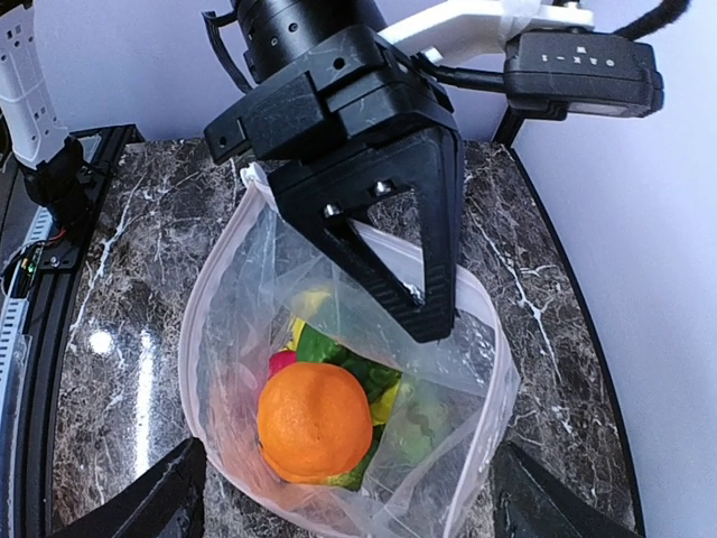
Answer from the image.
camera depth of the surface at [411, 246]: 6 inches
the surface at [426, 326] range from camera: 6 inches
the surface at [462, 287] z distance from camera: 5 inches
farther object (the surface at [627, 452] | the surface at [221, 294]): The surface at [627, 452]
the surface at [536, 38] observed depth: 4 inches
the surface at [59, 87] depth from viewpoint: 20 inches
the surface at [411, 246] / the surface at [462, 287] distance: 1 inch
